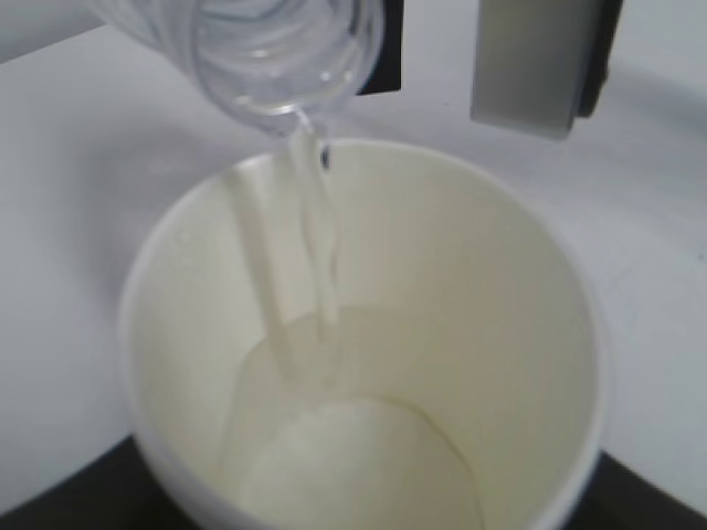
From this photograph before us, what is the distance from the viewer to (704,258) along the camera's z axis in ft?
0.899

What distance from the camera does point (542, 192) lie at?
0.303 m

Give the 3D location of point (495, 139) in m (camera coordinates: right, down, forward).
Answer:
(0.087, -0.066, 0.333)

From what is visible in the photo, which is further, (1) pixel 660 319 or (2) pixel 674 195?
(2) pixel 674 195

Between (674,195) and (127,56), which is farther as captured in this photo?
(127,56)

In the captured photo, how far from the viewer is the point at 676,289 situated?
0.855 feet

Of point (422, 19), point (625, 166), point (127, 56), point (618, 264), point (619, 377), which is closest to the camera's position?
point (619, 377)

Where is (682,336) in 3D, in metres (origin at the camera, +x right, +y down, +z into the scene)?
(0.145, 0.040, 0.243)

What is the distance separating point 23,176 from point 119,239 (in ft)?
0.253

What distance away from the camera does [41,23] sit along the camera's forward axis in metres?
0.381

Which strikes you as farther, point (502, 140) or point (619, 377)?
point (502, 140)

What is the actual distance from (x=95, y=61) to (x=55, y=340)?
8.83 inches

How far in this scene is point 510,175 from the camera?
1.023 ft

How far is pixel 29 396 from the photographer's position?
8.11 inches

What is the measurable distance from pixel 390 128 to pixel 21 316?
21.7 centimetres

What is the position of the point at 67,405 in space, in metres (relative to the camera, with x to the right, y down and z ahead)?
(-0.106, 0.059, 0.204)

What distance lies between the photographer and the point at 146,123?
12.75 inches

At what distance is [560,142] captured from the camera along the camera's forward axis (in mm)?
334

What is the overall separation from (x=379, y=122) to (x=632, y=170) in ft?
0.494

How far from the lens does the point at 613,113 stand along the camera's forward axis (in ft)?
1.174

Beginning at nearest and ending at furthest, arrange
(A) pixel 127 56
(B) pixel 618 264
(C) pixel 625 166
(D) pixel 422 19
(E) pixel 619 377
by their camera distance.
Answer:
1. (E) pixel 619 377
2. (B) pixel 618 264
3. (C) pixel 625 166
4. (A) pixel 127 56
5. (D) pixel 422 19

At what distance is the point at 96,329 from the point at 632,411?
8.64 inches

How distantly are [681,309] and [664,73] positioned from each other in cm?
22.0
